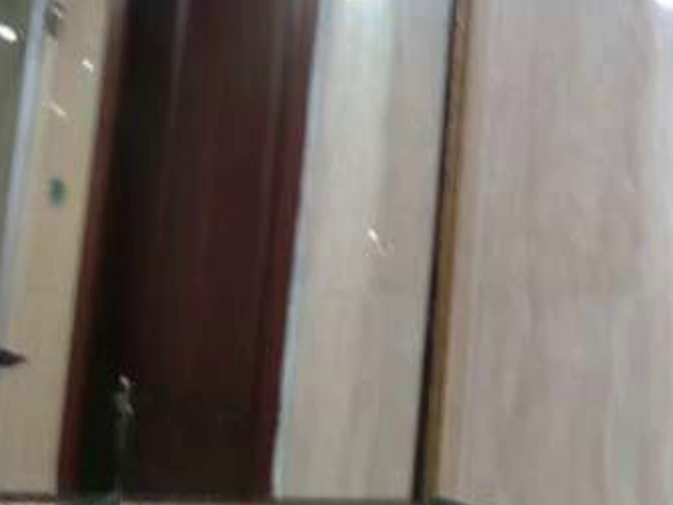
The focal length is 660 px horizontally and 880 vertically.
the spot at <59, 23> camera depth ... 2.13 m
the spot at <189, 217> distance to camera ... 1.68 m
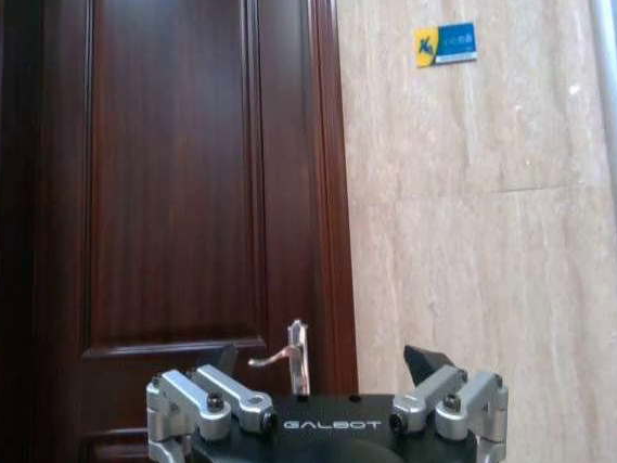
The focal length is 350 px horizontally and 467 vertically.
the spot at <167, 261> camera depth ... 0.83 m
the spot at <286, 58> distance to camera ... 0.86 m
